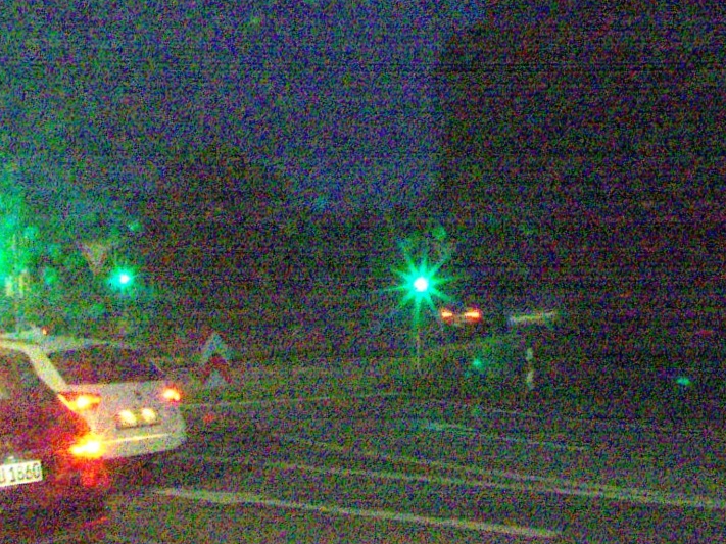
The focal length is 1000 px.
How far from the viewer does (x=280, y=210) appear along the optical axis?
71876 mm

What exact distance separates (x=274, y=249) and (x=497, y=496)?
60190mm

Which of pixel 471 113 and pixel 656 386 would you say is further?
pixel 471 113

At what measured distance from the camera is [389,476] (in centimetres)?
1007

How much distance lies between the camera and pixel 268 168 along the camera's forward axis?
74.9 meters

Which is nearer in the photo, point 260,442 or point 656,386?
point 260,442

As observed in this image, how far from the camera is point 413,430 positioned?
14.7 meters

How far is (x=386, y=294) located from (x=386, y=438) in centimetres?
6604

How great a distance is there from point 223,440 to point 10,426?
797 centimetres

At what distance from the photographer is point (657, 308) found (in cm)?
2108

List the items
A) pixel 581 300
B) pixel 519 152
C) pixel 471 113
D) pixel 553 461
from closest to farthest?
1. pixel 553 461
2. pixel 519 152
3. pixel 581 300
4. pixel 471 113

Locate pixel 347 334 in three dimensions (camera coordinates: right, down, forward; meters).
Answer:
(-0.67, 3.00, 49.60)

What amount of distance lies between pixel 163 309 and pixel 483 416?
4538 cm

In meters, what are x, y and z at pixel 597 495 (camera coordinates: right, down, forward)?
(2.12, 1.93, 8.78)

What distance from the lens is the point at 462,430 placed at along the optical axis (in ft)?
47.7

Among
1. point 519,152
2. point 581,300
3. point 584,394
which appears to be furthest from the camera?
point 581,300

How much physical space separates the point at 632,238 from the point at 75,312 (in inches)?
1478

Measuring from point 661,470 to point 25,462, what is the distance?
7141mm

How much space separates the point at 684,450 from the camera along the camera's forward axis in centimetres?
1182

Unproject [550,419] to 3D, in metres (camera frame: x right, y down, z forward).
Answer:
(3.08, 2.33, 16.06)

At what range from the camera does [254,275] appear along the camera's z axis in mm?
67732

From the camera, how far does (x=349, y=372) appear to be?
97.4 feet
